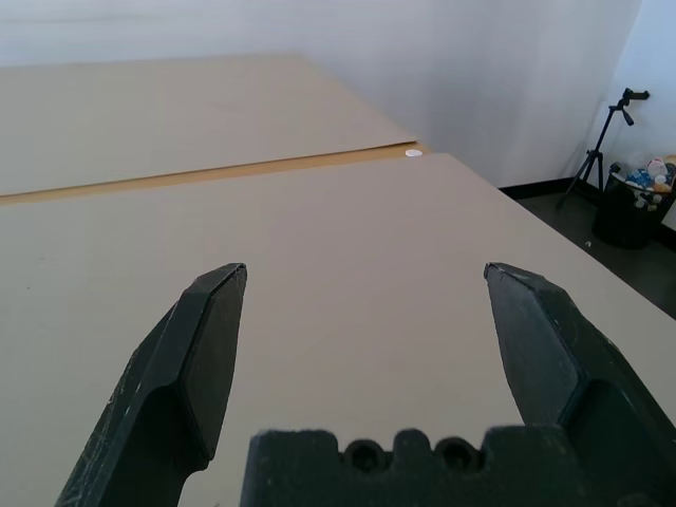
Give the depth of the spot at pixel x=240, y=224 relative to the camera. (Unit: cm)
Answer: 40.1
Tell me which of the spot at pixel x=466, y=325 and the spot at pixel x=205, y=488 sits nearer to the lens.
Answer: spot at pixel x=205, y=488
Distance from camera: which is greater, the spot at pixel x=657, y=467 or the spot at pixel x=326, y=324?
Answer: spot at pixel x=326, y=324
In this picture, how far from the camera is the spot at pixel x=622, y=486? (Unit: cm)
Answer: 7.2
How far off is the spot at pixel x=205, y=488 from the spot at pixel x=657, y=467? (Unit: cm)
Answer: 19.1
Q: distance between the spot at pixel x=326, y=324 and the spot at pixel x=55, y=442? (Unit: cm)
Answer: 16.8
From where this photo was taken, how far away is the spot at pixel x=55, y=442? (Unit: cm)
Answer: 21.5
